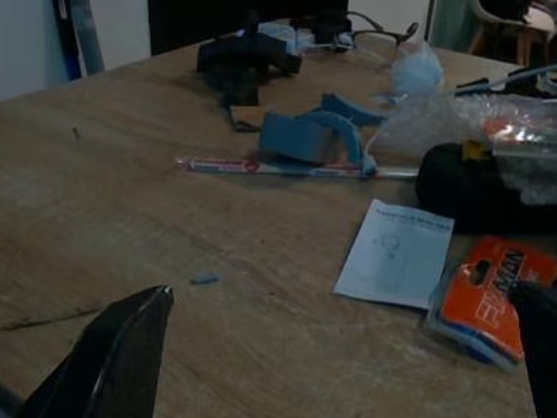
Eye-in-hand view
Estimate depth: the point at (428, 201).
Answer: Estimated at 371mm.
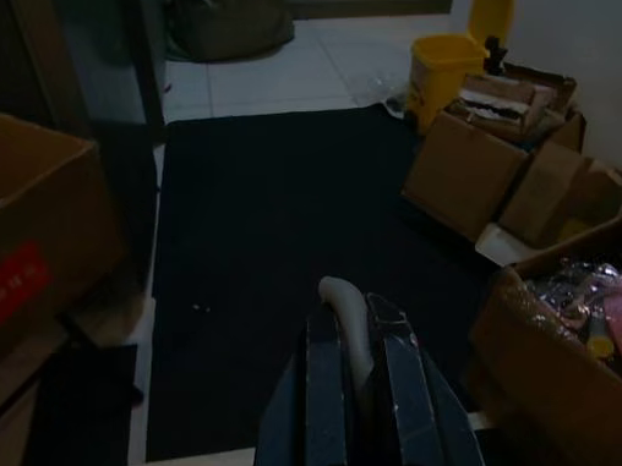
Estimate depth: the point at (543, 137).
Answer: Estimated at 1135mm.
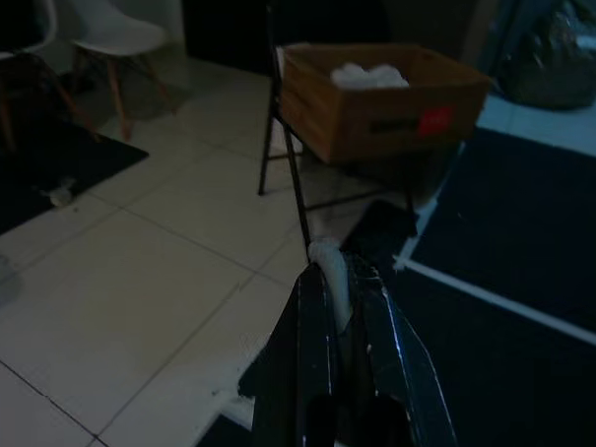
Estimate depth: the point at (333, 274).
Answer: Estimated at 89mm.
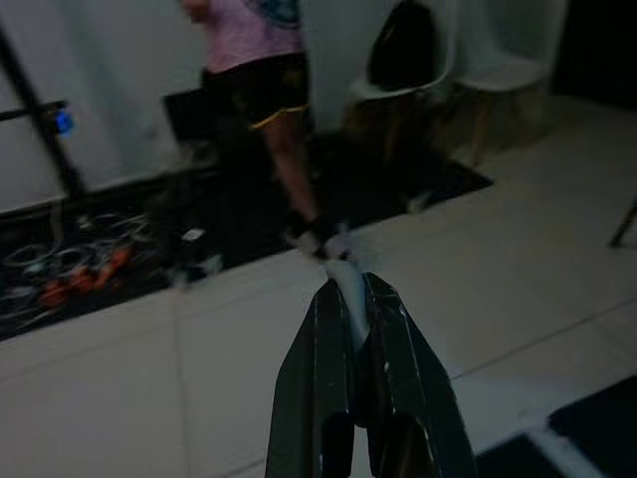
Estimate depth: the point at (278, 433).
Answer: Estimated at 68mm.
